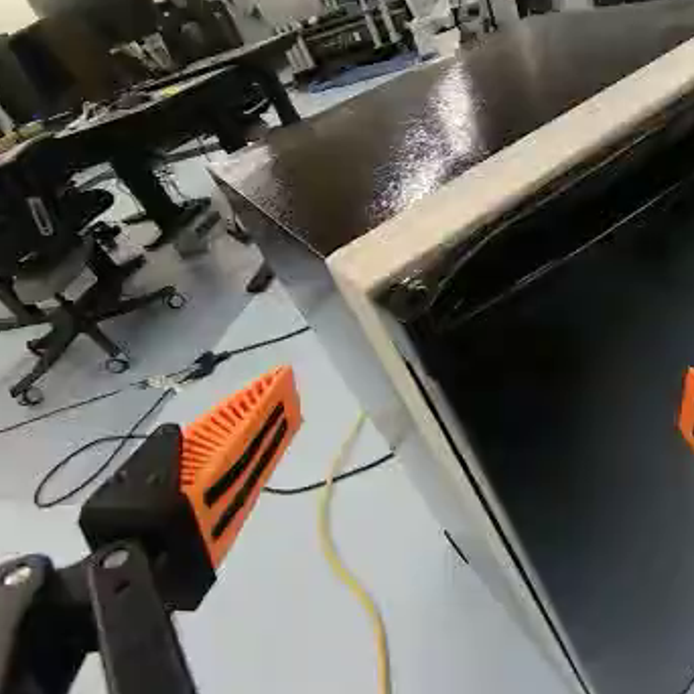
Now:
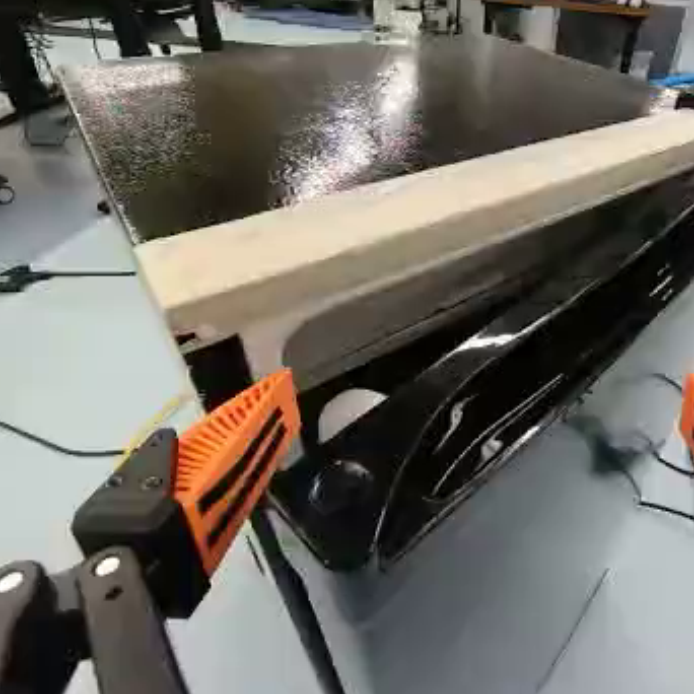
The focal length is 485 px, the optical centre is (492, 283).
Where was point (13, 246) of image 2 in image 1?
[195, 339]
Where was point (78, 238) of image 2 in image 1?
[241, 318]
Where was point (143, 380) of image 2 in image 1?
[321, 420]
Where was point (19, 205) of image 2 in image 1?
[189, 306]
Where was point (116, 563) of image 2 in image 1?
on the gripper
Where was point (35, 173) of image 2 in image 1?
[193, 277]
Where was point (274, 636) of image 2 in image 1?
[491, 615]
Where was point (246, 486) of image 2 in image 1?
on the gripper
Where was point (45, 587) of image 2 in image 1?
on the gripper
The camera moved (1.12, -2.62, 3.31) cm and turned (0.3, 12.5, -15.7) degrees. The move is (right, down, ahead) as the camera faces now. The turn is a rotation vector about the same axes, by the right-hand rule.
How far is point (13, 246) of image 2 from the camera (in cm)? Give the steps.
In image 1: (195, 339)
Lens distortion: too large to triangulate
Estimated depth ≈ 150.0 cm
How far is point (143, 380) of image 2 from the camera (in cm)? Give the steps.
In image 1: (321, 420)
Lens distortion: small
Corrected for the turn = (321, 420) rotated by (-0.3, -12.5, 15.7) degrees = (154, 366)
Shift in y = 366 - 380 = -14 px
Pixels from centre = 366 - 283 = 83 px
Depth = (focal length * move down - pixels from centre * move ahead) / shift = (485 * (-2.62) - 83 * 3.31) / (-14) = (-1270.7 - 274.73) / (-14) = -1545.43 / (-14) = 110.4 cm
